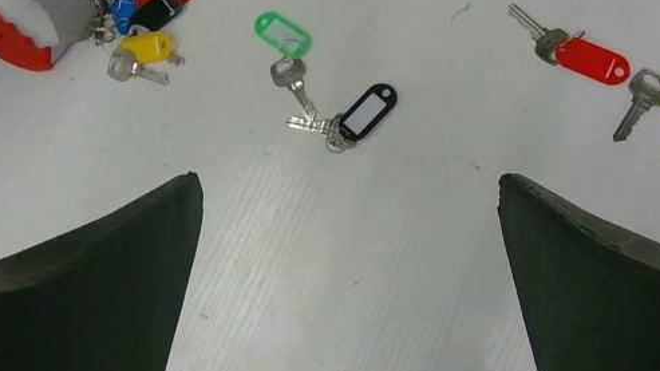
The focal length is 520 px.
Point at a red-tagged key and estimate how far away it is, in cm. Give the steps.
Position in the image: (577, 55)
Edge pixels: (558, 46), (629, 75)
Size in pixels = √((629 - 558)² + (75 - 46)²) = 77 px
Actual size ≈ 4.8 cm
Distance = focal length · actual size / size in pixels = 520 · 4.8 / 77 = 32.4 cm
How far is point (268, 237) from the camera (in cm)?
35.5
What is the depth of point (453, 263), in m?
0.331
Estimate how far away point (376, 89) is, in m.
0.364
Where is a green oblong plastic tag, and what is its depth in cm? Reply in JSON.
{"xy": [273, 28], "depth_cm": 39.0}
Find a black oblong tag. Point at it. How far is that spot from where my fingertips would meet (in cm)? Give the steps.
Where the fingertips would meet: pixel (349, 184), depth ≈ 14.9 cm
Black oblong tag: pixel (375, 103), depth ≈ 36.1 cm
Ahead = object depth - fingertip depth = 36.1 - 14.9 = 21.2 cm
Right of the fingertips ≈ 1.5 cm
Down from the fingertips ≈ -3.1 cm
Distance = √(ahead² + right² + down²) = √(21.2² + 1.5² + (-3.1)²) = 21.5 cm
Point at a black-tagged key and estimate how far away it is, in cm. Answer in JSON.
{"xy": [163, 8], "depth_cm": 40.3}
